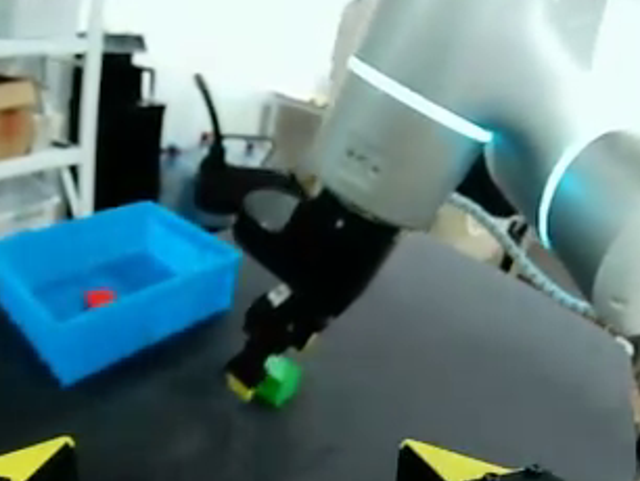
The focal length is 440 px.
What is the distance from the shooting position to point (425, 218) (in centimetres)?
26.5

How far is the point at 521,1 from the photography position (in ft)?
0.655

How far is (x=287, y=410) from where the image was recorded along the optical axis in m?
0.377

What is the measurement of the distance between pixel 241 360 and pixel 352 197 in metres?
0.158

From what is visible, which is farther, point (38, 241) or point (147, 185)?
point (147, 185)

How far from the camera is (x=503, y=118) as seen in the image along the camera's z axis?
0.232 meters

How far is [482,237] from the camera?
1.839 m

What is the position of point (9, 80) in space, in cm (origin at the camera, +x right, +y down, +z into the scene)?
(-101.5, -58.5, 116.0)

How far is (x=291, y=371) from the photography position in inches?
15.31

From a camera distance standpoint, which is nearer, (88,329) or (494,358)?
(88,329)

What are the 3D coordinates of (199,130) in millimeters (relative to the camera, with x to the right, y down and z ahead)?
(-673, -644, 2429)

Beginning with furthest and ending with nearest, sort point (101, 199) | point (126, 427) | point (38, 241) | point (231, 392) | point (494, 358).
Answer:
point (101, 199)
point (494, 358)
point (38, 241)
point (231, 392)
point (126, 427)

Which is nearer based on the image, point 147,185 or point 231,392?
point 231,392

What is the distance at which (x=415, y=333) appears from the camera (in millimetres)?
553

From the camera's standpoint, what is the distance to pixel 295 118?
2.970 meters

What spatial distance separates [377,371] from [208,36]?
228.2cm

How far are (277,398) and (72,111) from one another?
1779 millimetres

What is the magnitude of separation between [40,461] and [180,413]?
28.3cm

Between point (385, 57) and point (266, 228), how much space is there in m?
0.148

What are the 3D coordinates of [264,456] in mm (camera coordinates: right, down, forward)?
(-40, 173, 321)

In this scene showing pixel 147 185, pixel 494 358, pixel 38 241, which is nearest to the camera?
pixel 38 241

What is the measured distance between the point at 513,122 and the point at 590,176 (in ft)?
0.179

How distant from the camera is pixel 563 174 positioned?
0.229m
